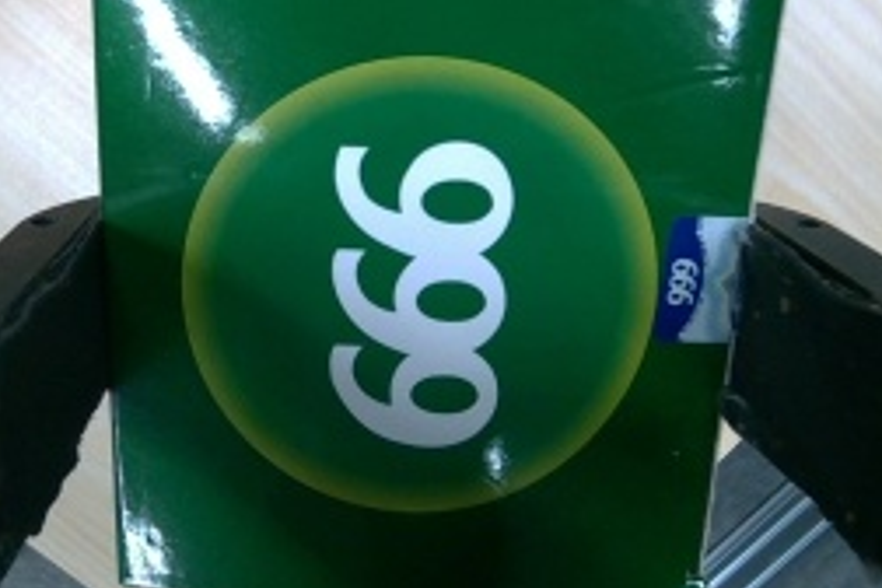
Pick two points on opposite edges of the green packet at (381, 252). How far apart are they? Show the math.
Actual span ≈ 7.0 cm
Opposite edges: (106, 249), (726, 256)
Span in the image = √((726 − 106)² + (256 − 249)²) = 620 px
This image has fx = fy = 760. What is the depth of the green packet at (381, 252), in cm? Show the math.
Depth = focal length × actual span ÷ span in the image = 760 × 7.0 ÷ 620 = 8.6 cm
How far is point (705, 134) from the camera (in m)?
0.08
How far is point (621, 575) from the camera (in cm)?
9.1
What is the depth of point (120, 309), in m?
0.09
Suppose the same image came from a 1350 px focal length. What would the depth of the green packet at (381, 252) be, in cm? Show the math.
Depth = focal length × actual span ÷ span in the image = 1350 × 7.0 ÷ 620 = 15.2 cm
